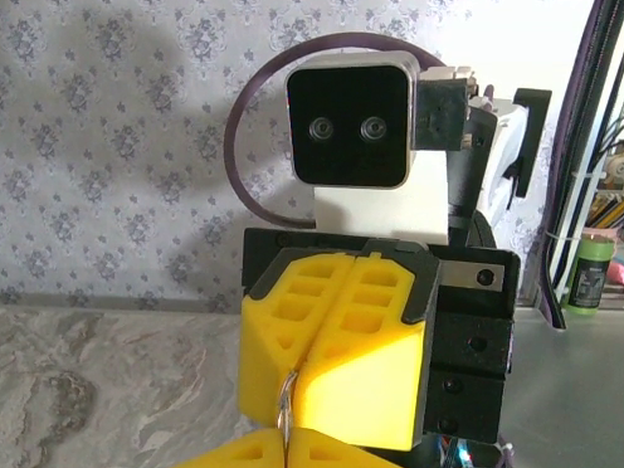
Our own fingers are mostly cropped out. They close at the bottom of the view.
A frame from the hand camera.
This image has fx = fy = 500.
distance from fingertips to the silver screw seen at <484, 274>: 112 mm.
